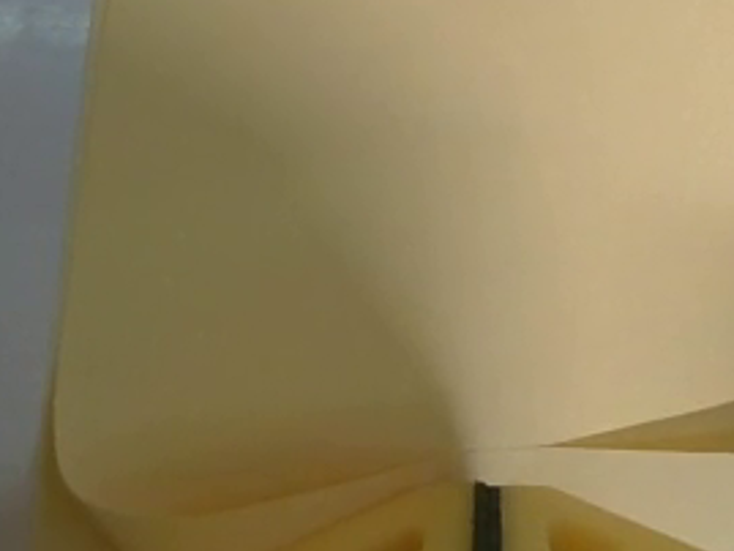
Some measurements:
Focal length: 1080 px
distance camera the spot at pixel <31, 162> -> 2.6 inches
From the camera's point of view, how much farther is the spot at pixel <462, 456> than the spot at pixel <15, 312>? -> 1.2 inches
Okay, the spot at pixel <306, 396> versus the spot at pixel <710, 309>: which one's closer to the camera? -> the spot at pixel <306, 396>
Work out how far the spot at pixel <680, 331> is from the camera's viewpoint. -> 4.7 inches
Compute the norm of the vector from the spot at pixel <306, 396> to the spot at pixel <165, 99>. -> 1.0 inches
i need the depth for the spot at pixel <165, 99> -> 2.8 inches
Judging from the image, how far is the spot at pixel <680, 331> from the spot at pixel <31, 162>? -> 3.0 inches
